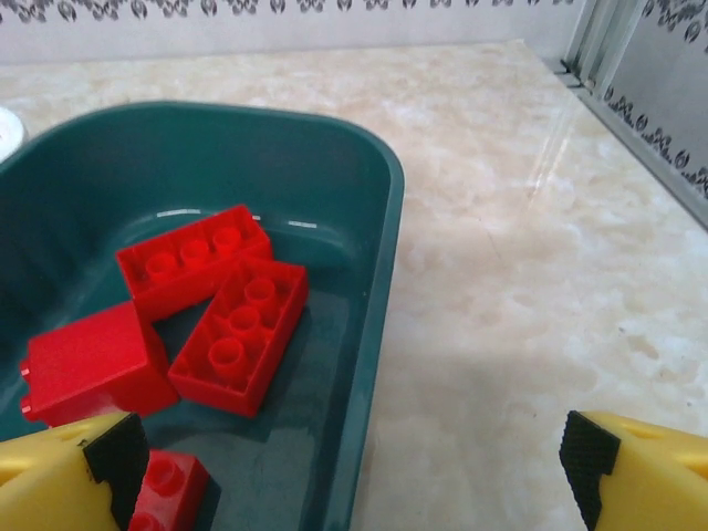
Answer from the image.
Which is the more faraway one, pixel <270, 294> or the dark teal bowl at <382, 260>? Pixel <270, 294> is farther.
Say how much deeper pixel <232, 79> sits than pixel <584, 419>. Estimated 28.9 centimetres.
Of pixel <322, 242> and pixel <218, 47>, which lies nearer to the camera? Pixel <322, 242> is in front.
How long would a straight line from the dark teal bowl at <382, 260> to pixel <288, 206> be? Roughly 11.0 centimetres.
In the actual world, pixel <270, 294> is how far from pixel <584, 419>? ~12.9 centimetres
Find the distance between pixel <688, 272> and the camera. Around 23.1 centimetres.
How far away from the viewer does pixel <288, 206> sit? 23.8 centimetres from the camera.
